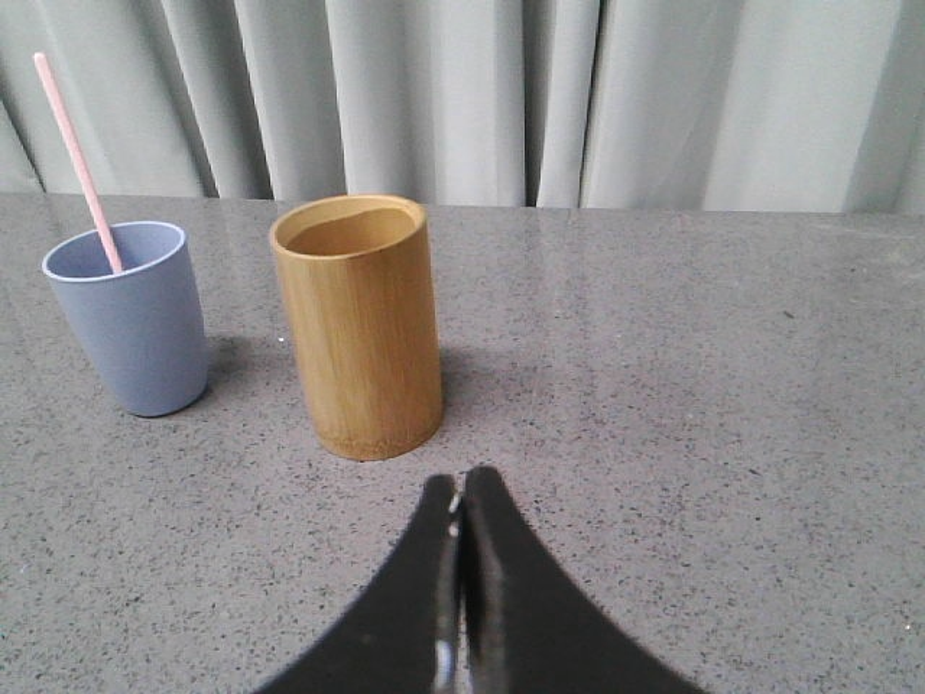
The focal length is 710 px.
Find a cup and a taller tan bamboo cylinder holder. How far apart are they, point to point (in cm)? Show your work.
Cup: pixel (136, 318), depth ≈ 39.9 cm
Taller tan bamboo cylinder holder: pixel (370, 271), depth ≈ 33.9 cm
Gap in the image plane ≈ 13.9 cm
Depth gap = 39.9 - 33.9 = 6.0 cm
Straight-line distance = √(gap in the image plane² + depth gap²) = √(13.9² + 6.0²) = 15.1 cm
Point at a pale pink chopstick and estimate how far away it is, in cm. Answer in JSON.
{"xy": [46, 75], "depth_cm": 39.5}
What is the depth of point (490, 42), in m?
0.63
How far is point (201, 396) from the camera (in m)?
0.46
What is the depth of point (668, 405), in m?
0.43
